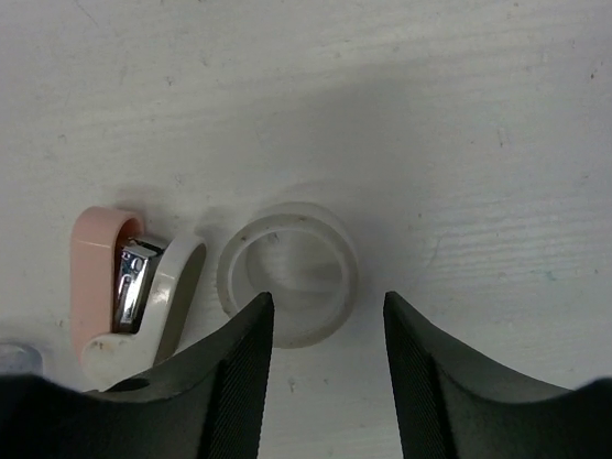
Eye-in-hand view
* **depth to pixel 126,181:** 7 inches
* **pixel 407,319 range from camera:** 4 inches
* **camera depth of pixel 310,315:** 7 inches
